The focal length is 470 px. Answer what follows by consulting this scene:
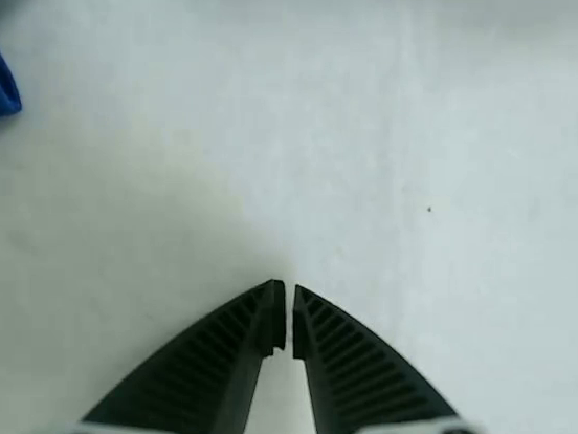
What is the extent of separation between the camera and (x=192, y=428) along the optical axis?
81 mm

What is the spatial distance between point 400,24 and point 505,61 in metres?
0.031

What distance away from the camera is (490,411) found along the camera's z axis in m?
0.137

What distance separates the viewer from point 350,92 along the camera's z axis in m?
0.128

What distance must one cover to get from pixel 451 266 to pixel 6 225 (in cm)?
11.8

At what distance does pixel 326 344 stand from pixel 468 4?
9.9 cm

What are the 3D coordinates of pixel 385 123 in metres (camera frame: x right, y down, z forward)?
(0.026, -0.026, 0.129)

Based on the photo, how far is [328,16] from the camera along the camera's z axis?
126mm

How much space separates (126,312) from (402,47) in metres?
0.102

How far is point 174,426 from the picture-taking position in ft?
0.265

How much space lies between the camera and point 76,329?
12.5 centimetres

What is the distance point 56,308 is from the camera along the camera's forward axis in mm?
124

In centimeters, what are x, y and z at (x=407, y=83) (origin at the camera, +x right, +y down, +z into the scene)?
(3.2, -3.6, 12.9)

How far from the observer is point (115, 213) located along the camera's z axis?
0.407 ft

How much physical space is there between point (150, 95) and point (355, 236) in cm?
6.5

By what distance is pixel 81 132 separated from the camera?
0.122 meters

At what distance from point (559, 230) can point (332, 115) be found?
0.075 m

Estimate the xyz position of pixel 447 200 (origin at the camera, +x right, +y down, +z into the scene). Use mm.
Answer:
(45, -5, 132)
